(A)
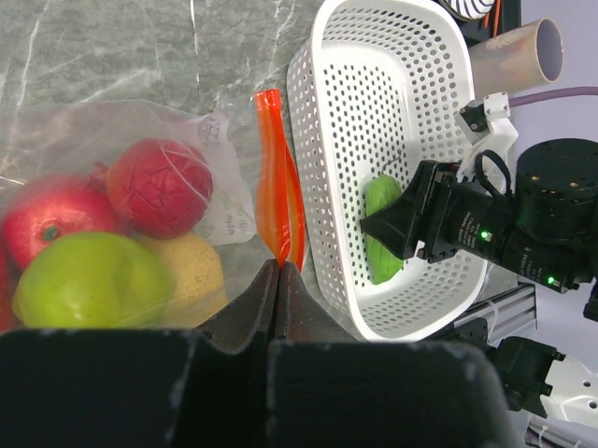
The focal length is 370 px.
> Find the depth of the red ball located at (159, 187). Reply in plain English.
The distance from the camera to the red ball located at (159, 187) is 0.258 m.
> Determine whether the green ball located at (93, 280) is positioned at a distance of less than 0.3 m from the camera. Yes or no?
yes
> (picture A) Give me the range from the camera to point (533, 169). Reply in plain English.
By my estimate, point (533, 169) is 0.246 m from the camera.
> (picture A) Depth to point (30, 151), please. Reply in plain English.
Relative to the camera, point (30, 151) sits at a depth of 0.270 m.
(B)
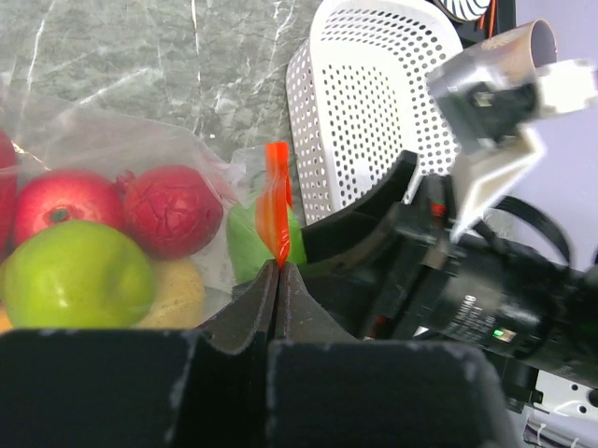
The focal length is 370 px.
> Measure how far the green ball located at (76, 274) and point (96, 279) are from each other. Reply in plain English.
The estimated distance from point (96, 279) to the green ball located at (76, 274) is 0.011 m.
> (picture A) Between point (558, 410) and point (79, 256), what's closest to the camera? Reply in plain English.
In the comparison between point (558, 410) and point (79, 256), the closer to the camera is point (79, 256).
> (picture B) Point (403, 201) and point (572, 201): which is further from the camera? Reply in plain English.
Of point (403, 201) and point (572, 201), the camera is farther from point (572, 201).
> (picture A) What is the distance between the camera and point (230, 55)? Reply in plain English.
From where the picture was taken, point (230, 55) is about 0.356 m away.
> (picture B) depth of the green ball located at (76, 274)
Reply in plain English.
From where the picture was taken, the green ball located at (76, 274) is about 0.205 m away.
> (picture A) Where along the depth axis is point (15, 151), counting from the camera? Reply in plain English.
Seen from the camera, point (15, 151) lies at a depth of 0.265 m.
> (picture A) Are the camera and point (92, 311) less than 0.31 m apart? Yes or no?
yes
